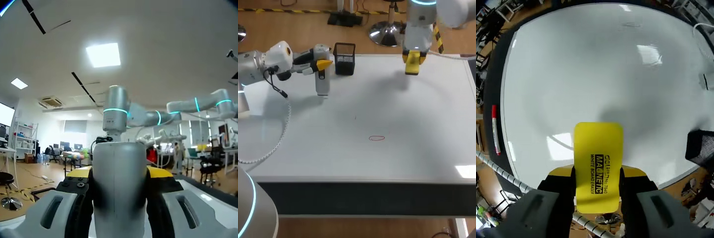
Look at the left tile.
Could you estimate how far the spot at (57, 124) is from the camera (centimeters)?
About 535.8 centimeters

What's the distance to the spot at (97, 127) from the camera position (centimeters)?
About 502.0 centimeters

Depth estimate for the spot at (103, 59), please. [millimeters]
About 1816 millimeters

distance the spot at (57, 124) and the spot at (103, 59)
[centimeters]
About 505.5 centimeters

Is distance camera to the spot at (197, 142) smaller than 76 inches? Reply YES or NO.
NO

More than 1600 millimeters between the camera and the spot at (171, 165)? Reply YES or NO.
YES

